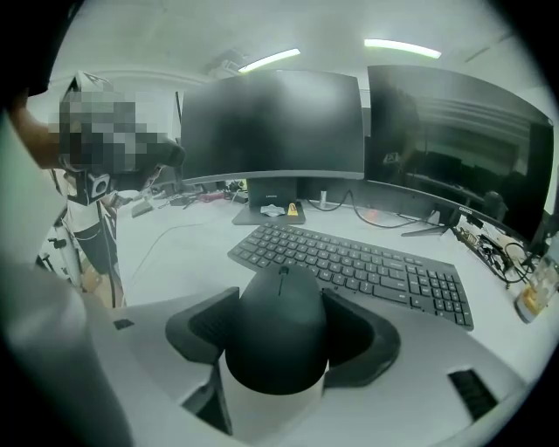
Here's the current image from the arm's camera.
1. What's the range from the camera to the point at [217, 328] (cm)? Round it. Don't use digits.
seven centimetres
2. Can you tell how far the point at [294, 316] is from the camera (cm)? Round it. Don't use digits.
eight centimetres
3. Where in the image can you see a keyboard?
[358, 267]
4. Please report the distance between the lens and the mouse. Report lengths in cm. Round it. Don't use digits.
seven centimetres
